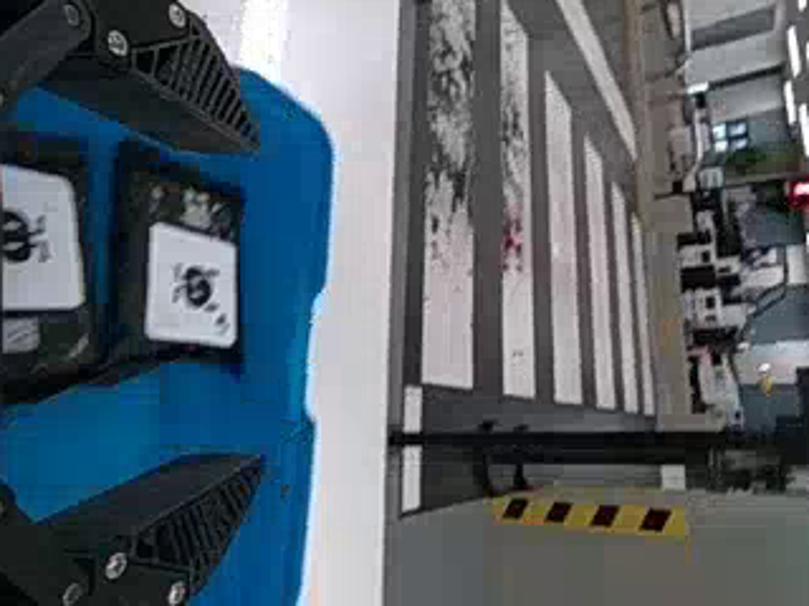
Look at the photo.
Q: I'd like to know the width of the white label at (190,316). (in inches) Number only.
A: 2.1
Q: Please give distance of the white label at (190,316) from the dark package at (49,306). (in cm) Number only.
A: 6.9
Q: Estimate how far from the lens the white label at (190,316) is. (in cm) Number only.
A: 31.8
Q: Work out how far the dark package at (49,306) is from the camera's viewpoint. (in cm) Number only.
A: 26.5
